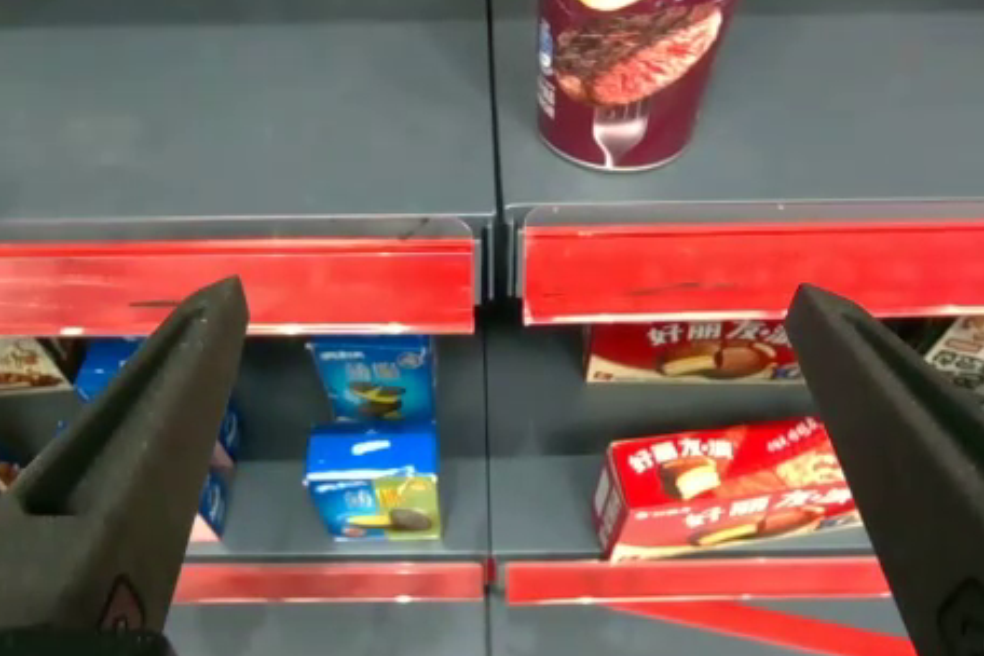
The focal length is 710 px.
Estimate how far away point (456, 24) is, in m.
0.36
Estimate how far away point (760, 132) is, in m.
0.29
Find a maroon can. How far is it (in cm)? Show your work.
Position in the image: (633, 35)
Endpoints: (538, 53), (715, 53)
Apparent size = 715 − 538 = 177 px
Real size ≈ 6.3 cm
Depth = focal length × real size ÷ apparent size = 710 × 6.3 ÷ 177 = 25.3 cm
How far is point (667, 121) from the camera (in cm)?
26.7
